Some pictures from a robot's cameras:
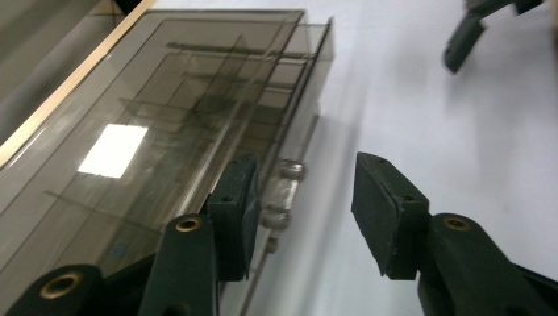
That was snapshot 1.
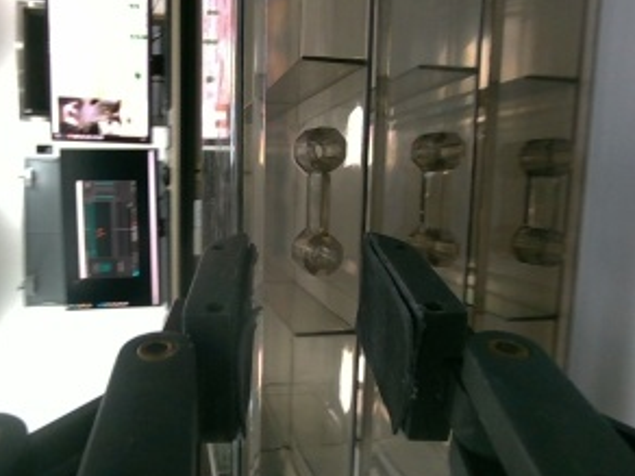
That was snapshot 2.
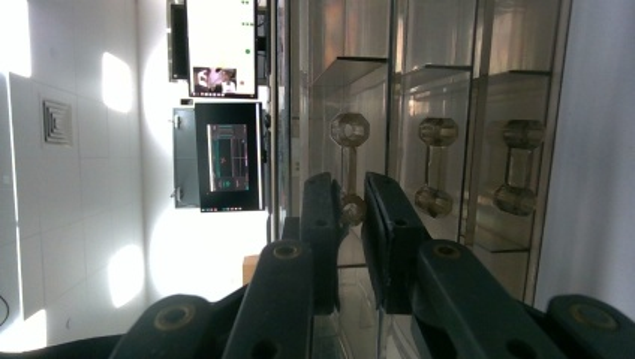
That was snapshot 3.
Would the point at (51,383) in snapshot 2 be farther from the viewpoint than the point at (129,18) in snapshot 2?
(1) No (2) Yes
2
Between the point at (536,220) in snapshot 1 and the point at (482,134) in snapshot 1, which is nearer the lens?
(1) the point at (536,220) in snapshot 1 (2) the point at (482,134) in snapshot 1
1
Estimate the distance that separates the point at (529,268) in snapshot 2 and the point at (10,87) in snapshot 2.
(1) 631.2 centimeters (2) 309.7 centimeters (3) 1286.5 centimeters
2
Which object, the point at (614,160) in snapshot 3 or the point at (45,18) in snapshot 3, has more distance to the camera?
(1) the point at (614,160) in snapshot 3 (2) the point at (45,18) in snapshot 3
2
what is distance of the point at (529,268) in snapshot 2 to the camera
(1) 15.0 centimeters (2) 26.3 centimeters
1
